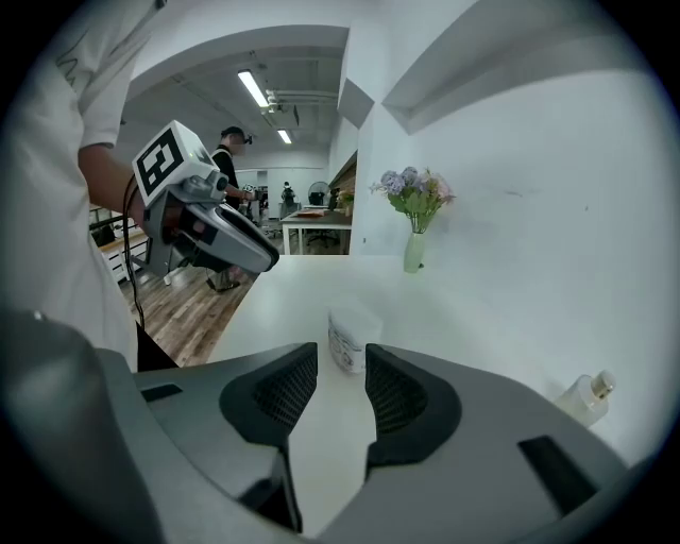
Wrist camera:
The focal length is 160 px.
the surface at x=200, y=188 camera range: 0.126 m
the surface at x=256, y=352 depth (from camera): 0.209 m
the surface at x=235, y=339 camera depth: 0.223 m
